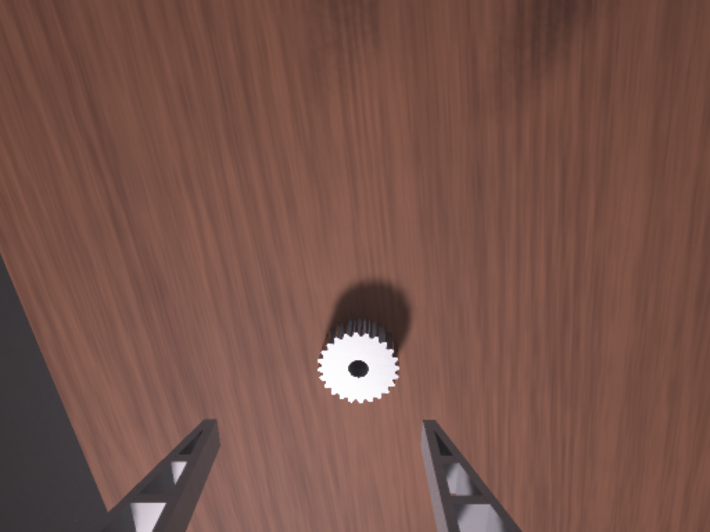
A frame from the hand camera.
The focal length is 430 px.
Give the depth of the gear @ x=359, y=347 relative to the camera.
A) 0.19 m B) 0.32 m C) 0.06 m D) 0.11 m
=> A
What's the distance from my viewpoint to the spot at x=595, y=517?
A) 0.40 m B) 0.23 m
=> B
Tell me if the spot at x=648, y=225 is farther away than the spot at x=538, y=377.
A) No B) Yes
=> A
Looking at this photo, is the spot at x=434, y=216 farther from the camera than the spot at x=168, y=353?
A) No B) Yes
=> A
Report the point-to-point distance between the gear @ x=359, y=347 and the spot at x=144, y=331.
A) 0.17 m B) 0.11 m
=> B
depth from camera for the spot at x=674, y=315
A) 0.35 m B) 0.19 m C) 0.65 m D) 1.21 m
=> B
